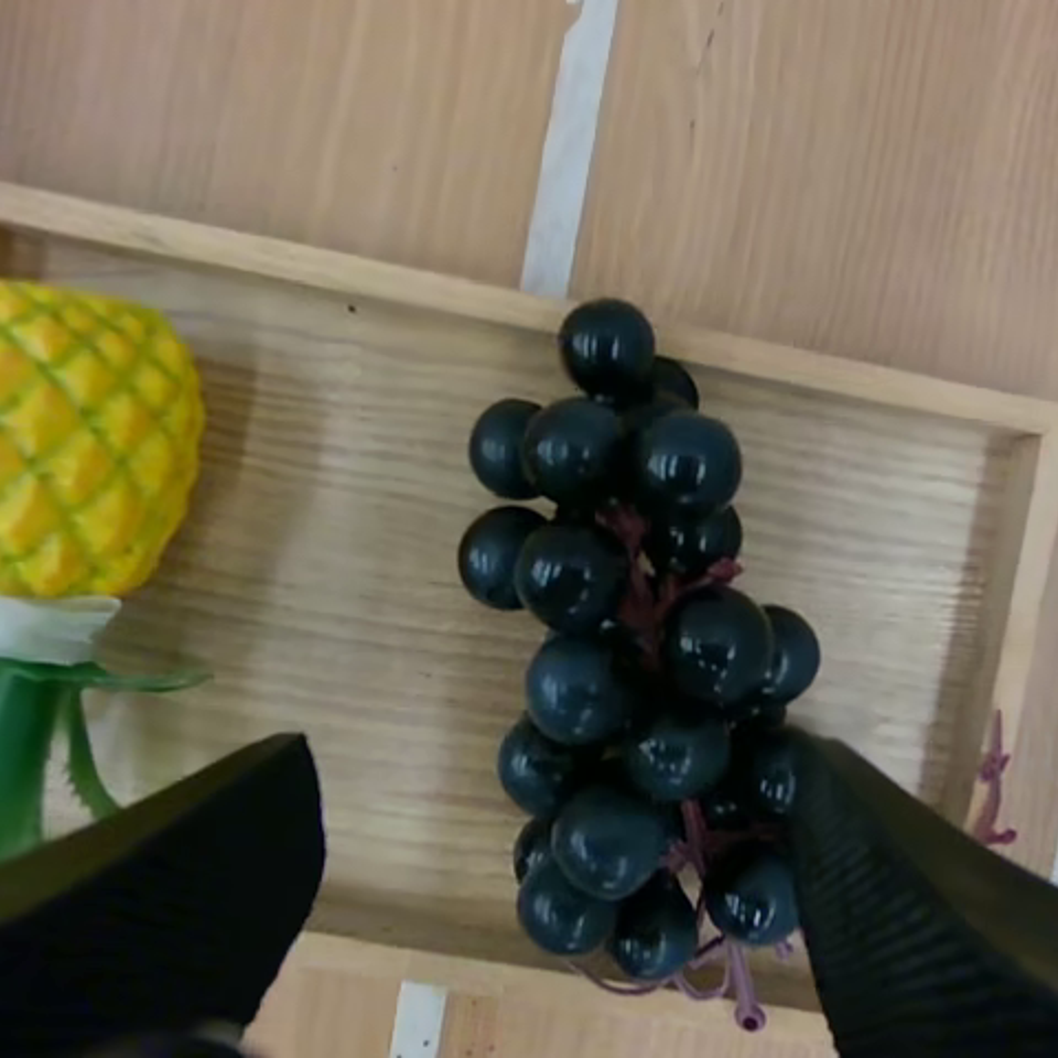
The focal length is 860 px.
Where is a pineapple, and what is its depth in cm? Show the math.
Location: (71, 408)
Edges: (72, 294), (72, 594)
Size in pixels = 594 − 294 = 300 px
Actual size ≈ 5.7 cm
Distance = focal length × actual size ÷ size in pixels = 860 × 5.7 ÷ 300 = 16.3 cm
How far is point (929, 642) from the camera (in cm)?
21.5
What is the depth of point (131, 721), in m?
0.208
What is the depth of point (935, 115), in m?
0.217
